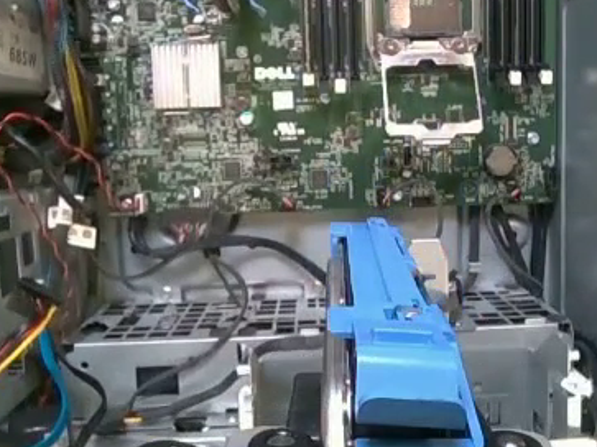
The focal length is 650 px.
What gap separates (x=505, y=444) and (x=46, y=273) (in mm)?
324

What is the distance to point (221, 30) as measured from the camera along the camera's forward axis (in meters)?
0.422

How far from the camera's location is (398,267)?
167 mm

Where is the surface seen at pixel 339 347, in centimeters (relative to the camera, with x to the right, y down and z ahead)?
(0.8, 2.5, 13.1)

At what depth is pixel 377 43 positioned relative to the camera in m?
0.417

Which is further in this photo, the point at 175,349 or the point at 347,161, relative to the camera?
the point at 347,161

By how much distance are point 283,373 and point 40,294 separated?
0.421 feet

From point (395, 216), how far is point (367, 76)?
0.320ft

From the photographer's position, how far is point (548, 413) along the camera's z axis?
0.335 meters

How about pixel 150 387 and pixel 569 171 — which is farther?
pixel 569 171

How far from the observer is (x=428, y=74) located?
42.4 centimetres

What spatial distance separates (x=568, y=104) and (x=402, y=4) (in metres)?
0.127

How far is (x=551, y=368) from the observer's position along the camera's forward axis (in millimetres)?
329

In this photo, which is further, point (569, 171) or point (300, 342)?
point (569, 171)

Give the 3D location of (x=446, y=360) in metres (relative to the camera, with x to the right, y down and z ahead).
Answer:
(0.026, 0.024, 0.112)

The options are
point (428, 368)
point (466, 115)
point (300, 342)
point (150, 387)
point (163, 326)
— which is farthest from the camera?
point (466, 115)

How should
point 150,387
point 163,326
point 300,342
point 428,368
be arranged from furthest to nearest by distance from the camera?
point 163,326 > point 150,387 > point 300,342 > point 428,368

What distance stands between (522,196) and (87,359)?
293mm

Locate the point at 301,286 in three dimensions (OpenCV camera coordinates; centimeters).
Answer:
(0.3, 4.4, 45.2)

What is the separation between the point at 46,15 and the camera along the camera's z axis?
355 millimetres

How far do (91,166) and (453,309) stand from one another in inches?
9.16

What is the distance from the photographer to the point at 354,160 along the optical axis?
0.433 metres

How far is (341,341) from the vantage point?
13.1 centimetres
